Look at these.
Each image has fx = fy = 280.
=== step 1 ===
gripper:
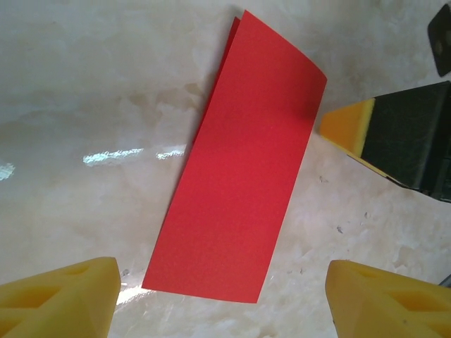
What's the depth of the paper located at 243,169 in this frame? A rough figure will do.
20 centimeters
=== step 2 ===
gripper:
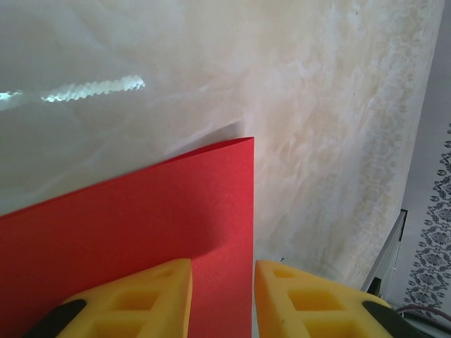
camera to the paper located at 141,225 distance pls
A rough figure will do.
8 centimeters
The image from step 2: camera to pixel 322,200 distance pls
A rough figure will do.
19 centimeters
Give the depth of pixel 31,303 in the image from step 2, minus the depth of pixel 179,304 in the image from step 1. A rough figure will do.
-12 centimeters
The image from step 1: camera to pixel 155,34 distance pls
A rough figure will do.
17 centimeters
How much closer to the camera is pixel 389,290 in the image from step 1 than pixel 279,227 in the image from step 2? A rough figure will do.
8 centimeters
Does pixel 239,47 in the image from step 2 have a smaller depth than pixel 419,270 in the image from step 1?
Yep
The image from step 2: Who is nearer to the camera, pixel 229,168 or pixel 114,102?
Pixel 114,102
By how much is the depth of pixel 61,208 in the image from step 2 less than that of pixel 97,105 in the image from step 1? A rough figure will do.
9 centimeters
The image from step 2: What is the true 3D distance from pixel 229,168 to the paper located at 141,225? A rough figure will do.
4 centimeters
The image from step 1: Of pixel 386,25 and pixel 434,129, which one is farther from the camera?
Pixel 386,25
